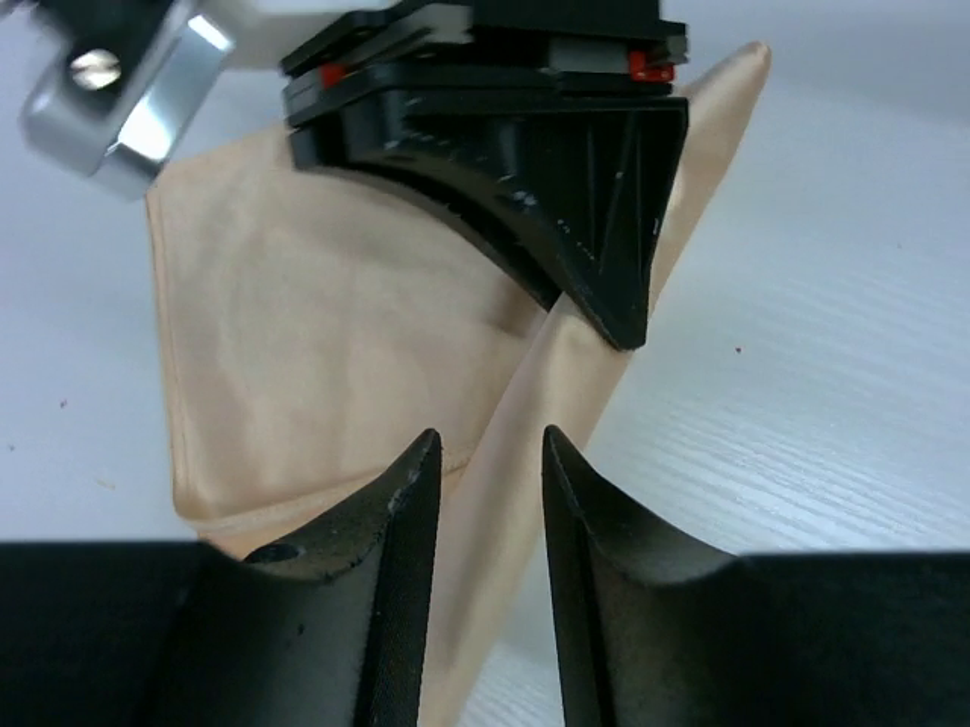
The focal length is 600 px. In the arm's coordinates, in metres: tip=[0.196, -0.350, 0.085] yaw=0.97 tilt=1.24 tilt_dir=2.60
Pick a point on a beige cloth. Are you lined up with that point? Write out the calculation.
Beige cloth: pixel (331, 321)
Spot straight below the gripper: (516, 473)
Error right in the picture ≈ -0.082 m
Error up in the picture ≈ 0.071 m
Picture right, in the arm's axes = (cos(yaw), sin(yaw)) = (cos(0.97), sin(0.97)) = (0.565, 0.825)
Picture up, in the arm's axes = (-sin(yaw), cos(yaw)) = (-0.825, 0.565)
Move = error right * picture right + error up * picture up = -0.082 * (0.565, 0.825) + 0.071 * (-0.825, 0.565) = (-0.105, -0.028) m
New position = tip + move = (0.196, -0.350) + (-0.105, -0.028) = (0.091, -0.378) m
Distance to move = sqrt((-0.105)^2 + (-0.028)^2) = 0.109 m
Lined up (within 0.02 m)? 0.109 >= 0.02, so no
